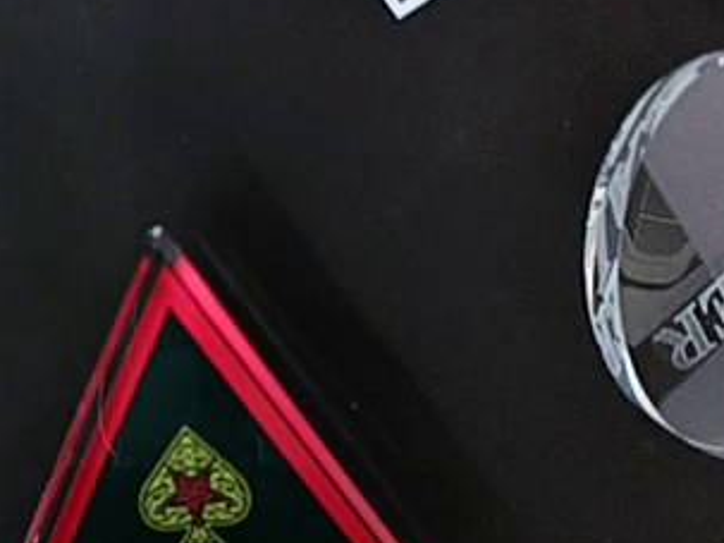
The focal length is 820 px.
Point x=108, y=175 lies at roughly 9.5 cm from the camera.
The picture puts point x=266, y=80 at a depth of 9.8 cm.
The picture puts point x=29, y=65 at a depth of 9.2 cm.
